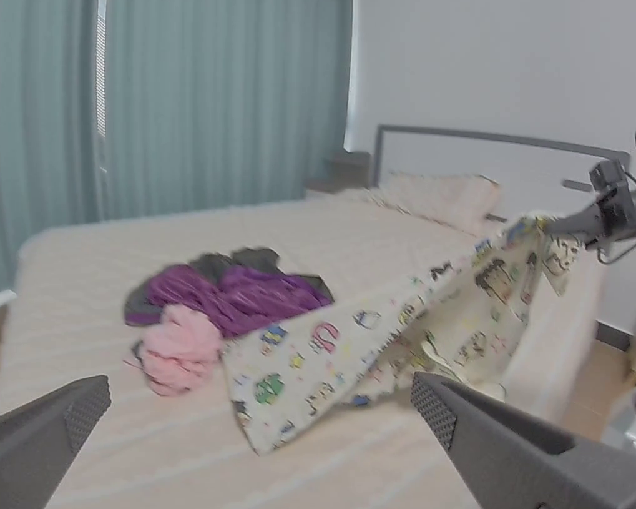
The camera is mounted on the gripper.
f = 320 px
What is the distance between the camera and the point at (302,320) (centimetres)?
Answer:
48.7
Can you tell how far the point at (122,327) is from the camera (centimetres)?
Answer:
56.8
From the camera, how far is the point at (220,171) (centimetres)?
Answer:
172.2
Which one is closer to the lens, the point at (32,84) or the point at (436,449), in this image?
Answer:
point at (436,449)
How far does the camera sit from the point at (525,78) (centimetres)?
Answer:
133.2
